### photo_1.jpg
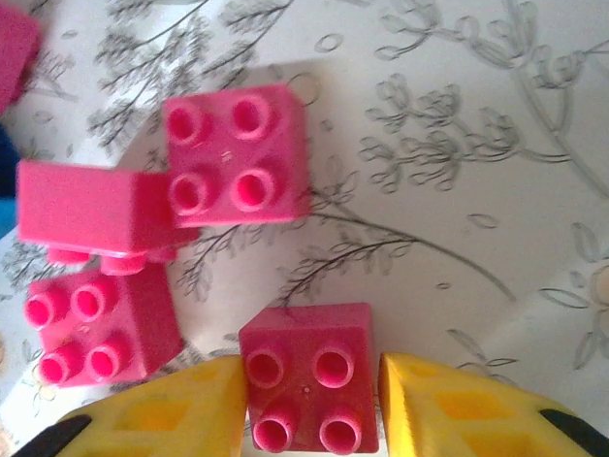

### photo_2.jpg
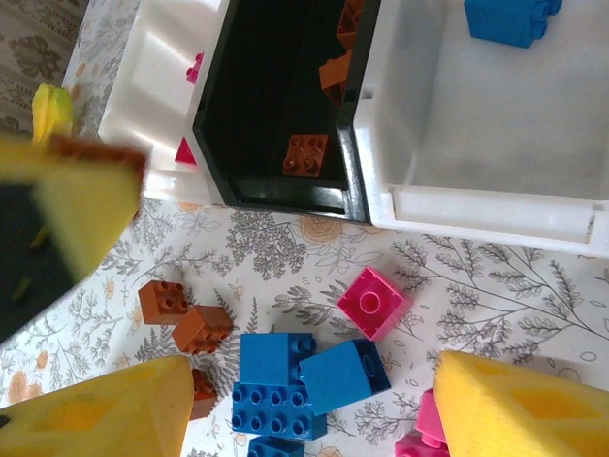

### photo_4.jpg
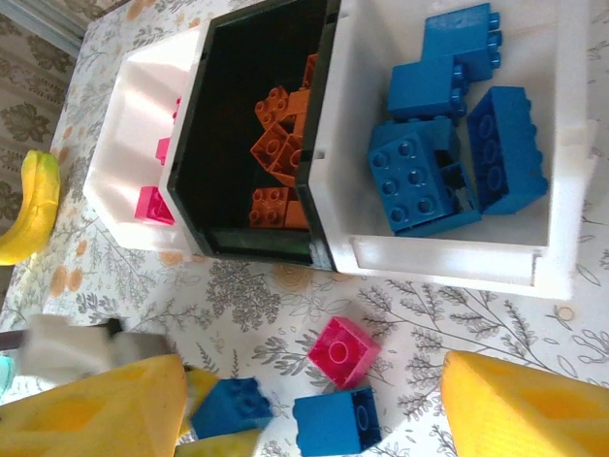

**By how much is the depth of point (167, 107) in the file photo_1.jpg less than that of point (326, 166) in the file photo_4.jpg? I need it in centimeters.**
11.2 centimeters.

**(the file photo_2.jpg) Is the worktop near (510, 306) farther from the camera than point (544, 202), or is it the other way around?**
The worktop near (510, 306).

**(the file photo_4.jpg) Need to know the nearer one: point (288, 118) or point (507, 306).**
Point (507, 306).

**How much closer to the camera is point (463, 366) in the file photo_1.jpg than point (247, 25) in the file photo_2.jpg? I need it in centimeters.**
17.1 centimeters.

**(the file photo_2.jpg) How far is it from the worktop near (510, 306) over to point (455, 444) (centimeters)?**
About 14.5 centimeters.

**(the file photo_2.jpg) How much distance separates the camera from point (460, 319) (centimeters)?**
About 21.6 centimeters.

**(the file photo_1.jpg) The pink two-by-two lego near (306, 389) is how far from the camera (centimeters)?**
About 9.0 centimeters.

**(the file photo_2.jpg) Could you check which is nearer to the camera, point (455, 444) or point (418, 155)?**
Point (455, 444).

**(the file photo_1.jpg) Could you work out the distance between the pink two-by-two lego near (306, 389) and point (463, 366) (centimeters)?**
About 4.3 centimeters.

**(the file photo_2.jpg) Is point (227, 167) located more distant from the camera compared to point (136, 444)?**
Yes.

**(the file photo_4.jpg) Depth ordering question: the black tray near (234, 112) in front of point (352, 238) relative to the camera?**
No.

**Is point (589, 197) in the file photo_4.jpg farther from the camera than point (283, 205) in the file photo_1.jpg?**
Yes.

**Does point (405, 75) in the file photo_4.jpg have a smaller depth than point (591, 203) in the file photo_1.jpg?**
No.

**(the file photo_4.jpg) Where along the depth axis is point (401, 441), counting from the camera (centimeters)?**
About 21.8 centimeters.

